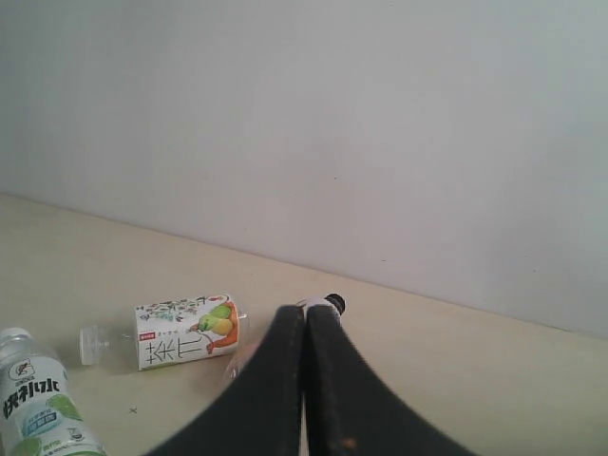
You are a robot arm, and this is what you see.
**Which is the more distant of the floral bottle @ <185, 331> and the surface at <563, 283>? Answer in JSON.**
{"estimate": "surface at <563, 283>"}

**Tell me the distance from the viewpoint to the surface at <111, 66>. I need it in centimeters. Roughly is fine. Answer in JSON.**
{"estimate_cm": 79}

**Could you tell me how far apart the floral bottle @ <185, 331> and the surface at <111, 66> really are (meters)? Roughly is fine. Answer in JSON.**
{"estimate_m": 0.50}

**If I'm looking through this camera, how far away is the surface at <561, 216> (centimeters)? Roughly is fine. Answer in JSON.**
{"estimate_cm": 64}

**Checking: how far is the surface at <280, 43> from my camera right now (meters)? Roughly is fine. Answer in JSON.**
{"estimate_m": 0.68}

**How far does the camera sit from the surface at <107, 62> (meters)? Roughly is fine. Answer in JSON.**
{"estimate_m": 0.79}

